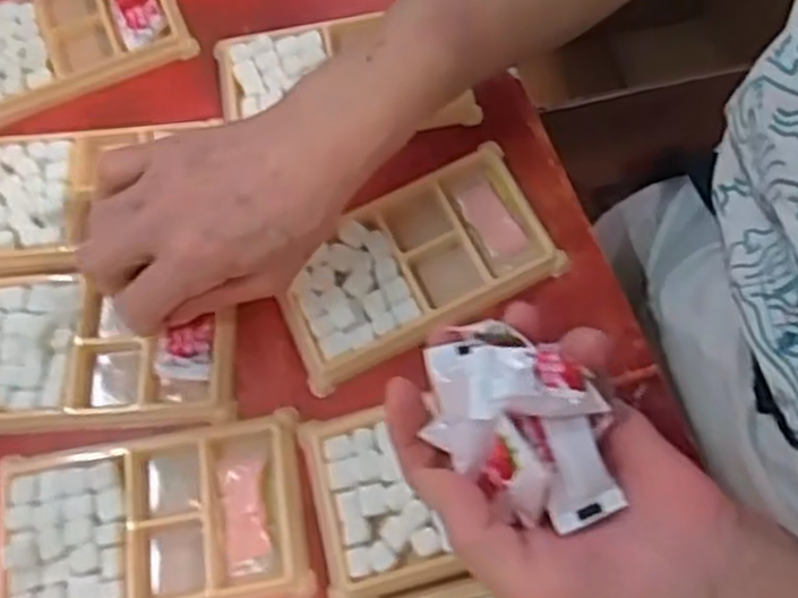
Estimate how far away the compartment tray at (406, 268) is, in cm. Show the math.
Edges: (291, 331), (530, 205)
Real size ~ 13.6 cm
Apparent size = sqrt((530 - 291)**2 + (331 - 205)**2) = 270 px
Focal length ~ 860 px
Distance from the camera = focal length * real size / apparent size = 860 * 13.6 / 270 = 43.3 cm
